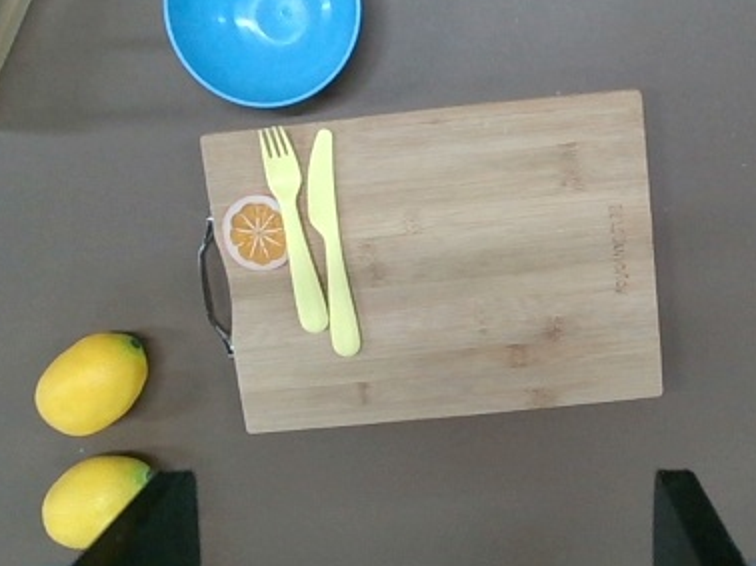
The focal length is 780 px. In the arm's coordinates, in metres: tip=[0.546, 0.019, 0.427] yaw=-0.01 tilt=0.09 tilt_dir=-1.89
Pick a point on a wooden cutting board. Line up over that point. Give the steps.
Wooden cutting board: pixel (499, 221)
Going straight down, the gripper lands at: (478, 179)
Offset right in the image: about 0.015 m
Offset up in the image: about -0.031 m
Image right, in the arm's axes = (cos(yaw), sin(yaw)) = (cos(-0.01), sin(-0.01)) = (1.000, -0.010)
Image up, in the arm's axes = (-sin(yaw), cos(yaw)) = (0.010, 1.000)
Move = offset right * image right + offset up * image up = 0.015 * (1.000, -0.010) + (-0.031) * (0.010, 1.000) = (0.015, -0.031) m
Goal = tip + move = (0.546, 0.019) + (0.015, -0.031) = (0.561, -0.012) m
Distance to move = sqrt(0.015^2 + (-0.031)^2) = 0.034 m
Already lined up (within 0.02 m)? 0.034 >= 0.02, so no
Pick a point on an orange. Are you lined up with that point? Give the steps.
Orange: pixel (255, 237)
Going straight down, the gripper lands at: (478, 179)
Offset right in the image: about -0.169 m
Offset up in the image: about -0.040 m
Image right, in the arm's axes = (cos(yaw), sin(yaw)) = (cos(-0.01), sin(-0.01)) = (1.000, -0.010)
Image up, in the arm's axes = (-sin(yaw), cos(yaw)) = (0.010, 1.000)
Move = offset right * image right + offset up * image up = -0.169 * (1.000, -0.010) + (-0.040) * (0.010, 1.000) = (-0.169, -0.038) m
Goal = tip + move = (0.546, 0.019) + (-0.169, -0.038) = (0.377, -0.019) m
Distance to move = sqrt((-0.169)^2 + (-0.038)^2) = 0.173 m
Lined up (within 0.02 m)? 0.173 >= 0.02, so no
